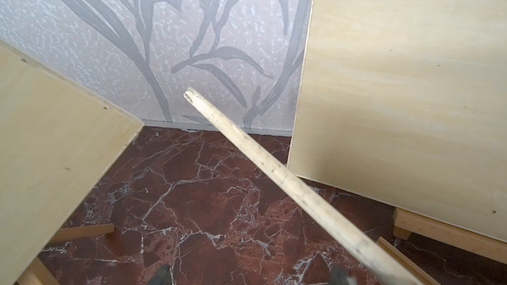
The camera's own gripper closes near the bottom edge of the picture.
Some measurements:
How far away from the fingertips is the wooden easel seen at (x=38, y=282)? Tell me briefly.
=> Close to 25.4cm.
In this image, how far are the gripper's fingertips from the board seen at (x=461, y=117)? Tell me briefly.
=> Roughly 34.0cm.
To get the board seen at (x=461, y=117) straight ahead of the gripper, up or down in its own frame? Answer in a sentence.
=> Go down.
